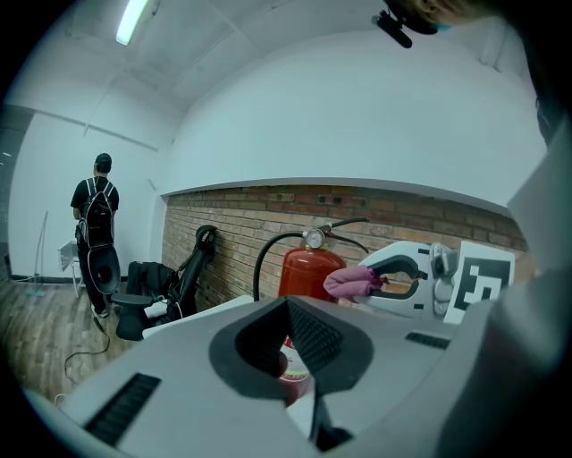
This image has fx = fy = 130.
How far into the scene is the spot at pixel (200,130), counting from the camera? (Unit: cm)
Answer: That's 113.7 cm.
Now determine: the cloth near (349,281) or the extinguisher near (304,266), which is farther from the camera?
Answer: Farther: the extinguisher
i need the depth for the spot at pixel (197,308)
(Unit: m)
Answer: 1.112 m.
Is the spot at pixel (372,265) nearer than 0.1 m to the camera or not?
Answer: No.
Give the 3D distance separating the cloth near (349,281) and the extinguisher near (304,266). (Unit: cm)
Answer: Straight line: 8.2 cm.
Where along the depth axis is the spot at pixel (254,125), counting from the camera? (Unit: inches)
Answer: The camera is 28.4 in from the spot at pixel (254,125).
